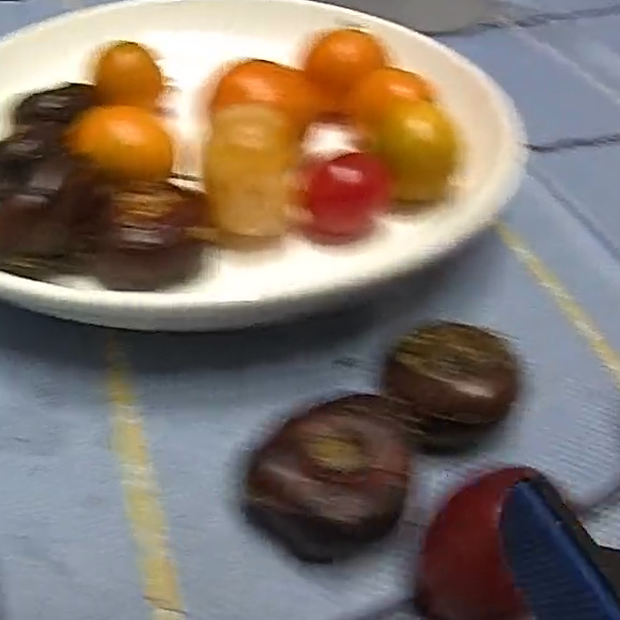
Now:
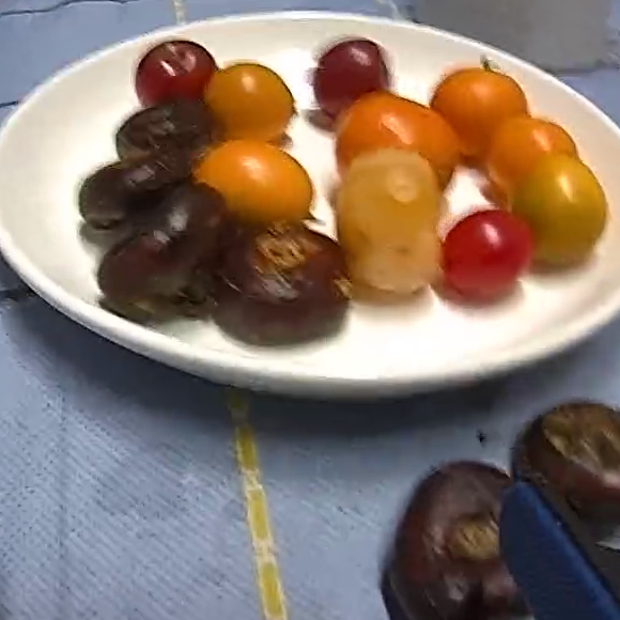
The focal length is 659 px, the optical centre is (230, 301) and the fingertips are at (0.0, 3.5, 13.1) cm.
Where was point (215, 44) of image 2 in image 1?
[98, 28]
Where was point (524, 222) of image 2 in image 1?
[381, 163]
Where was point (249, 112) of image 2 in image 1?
[125, 87]
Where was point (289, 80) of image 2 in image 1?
[164, 55]
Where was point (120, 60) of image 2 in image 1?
[9, 50]
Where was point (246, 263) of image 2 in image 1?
[115, 218]
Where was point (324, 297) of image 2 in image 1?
[184, 241]
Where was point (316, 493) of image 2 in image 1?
[186, 419]
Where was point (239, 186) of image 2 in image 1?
[108, 149]
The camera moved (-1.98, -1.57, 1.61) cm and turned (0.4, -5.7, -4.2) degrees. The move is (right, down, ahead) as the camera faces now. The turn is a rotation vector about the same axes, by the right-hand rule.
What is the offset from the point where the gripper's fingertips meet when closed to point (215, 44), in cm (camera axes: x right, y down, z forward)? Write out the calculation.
In image 1: (98, 28)
Lens distortion: too large to triangulate
Estimated depth ≈ 32.7 cm
Right of the camera ≈ -0.8 cm
Down from the camera ≈ -13.5 cm
Offset = (right, down, depth) − fingertips = (-0.8, -13.5, 32.7) − (0.0, 3.5, 13.1) = (-0.8, -17.0, 19.6) cm
Between the fingers? no
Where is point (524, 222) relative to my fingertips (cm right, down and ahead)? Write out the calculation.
In image 1: (381, 163)
Lens distortion: too large to triangulate
Estimated depth ≈ 20.5 cm
Right of the camera ≈ 9.9 cm
Down from the camera ≈ -2.6 cm
Offset = (right, down, depth) − fingertips = (9.9, -2.6, 20.5) − (0.0, 3.5, 13.1) = (9.9, -6.1, 7.4) cm
Between the fingers? no
